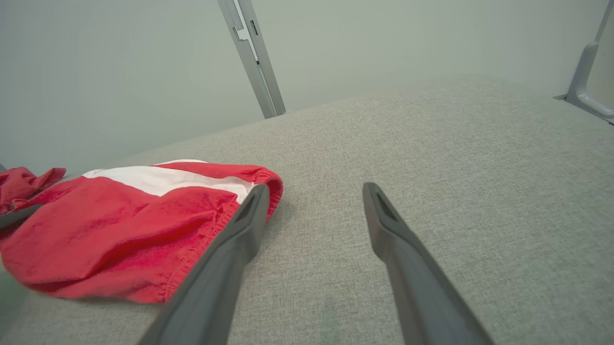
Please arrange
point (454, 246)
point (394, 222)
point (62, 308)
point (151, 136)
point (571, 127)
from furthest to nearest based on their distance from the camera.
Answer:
point (151, 136)
point (571, 127)
point (62, 308)
point (454, 246)
point (394, 222)

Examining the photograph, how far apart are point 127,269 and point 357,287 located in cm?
18.9

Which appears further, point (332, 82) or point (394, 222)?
point (332, 82)

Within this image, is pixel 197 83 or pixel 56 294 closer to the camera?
pixel 56 294

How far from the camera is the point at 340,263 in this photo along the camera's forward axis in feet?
0.567

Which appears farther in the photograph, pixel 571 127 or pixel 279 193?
pixel 571 127

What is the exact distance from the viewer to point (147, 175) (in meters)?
0.281

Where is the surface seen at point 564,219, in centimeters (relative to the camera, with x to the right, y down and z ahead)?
(18.1, 3.4, 15.8)

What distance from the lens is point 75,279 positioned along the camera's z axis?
0.198 meters

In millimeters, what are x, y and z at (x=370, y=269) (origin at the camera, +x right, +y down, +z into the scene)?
(45, 69, 165)

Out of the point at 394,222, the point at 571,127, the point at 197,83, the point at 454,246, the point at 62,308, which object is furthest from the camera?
the point at 197,83

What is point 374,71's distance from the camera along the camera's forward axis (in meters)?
0.693

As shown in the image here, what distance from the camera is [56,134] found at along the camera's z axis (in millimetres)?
739

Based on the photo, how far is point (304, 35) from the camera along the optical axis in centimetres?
63.2

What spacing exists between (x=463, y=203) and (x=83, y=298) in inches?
13.25

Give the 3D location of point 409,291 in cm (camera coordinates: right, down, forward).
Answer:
(2.8, 3.2, 6.3)

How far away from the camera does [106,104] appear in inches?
27.40

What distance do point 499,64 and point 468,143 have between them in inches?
26.82

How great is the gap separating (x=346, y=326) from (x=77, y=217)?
29.5 cm

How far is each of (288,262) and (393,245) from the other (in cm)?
12.2

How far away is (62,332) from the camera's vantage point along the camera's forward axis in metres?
0.180

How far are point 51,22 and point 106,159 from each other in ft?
1.372

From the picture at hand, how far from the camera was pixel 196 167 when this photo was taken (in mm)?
255
